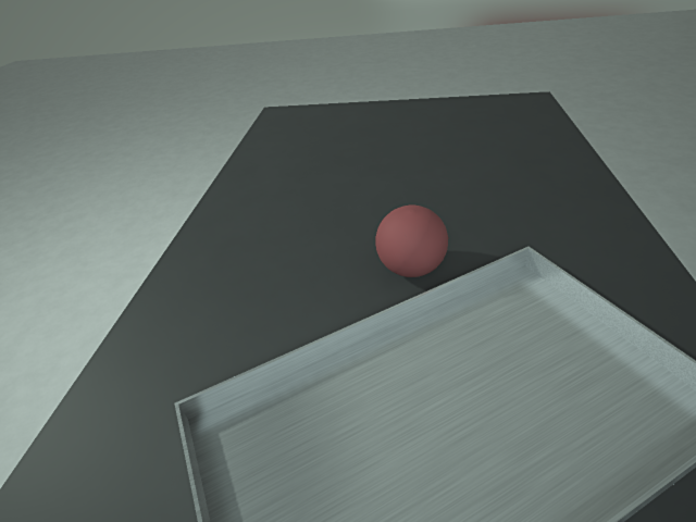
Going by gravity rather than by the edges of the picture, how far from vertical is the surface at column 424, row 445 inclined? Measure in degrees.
90°
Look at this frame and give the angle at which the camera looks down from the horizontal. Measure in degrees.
40°
